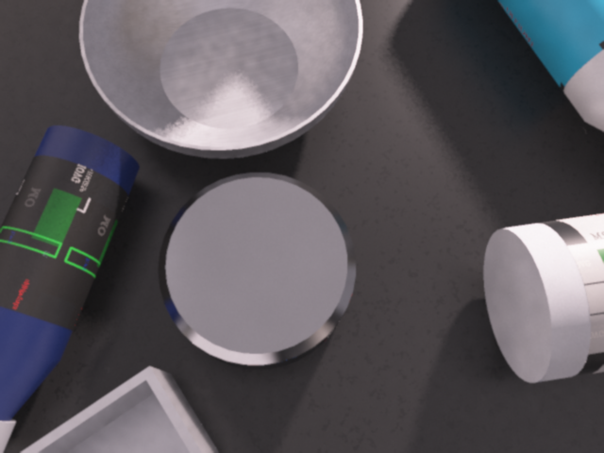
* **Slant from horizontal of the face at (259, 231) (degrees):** 0°
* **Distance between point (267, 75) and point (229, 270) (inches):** 5 in
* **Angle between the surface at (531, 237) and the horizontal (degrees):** 44°
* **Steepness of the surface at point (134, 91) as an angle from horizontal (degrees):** 39°
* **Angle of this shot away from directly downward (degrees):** 17°
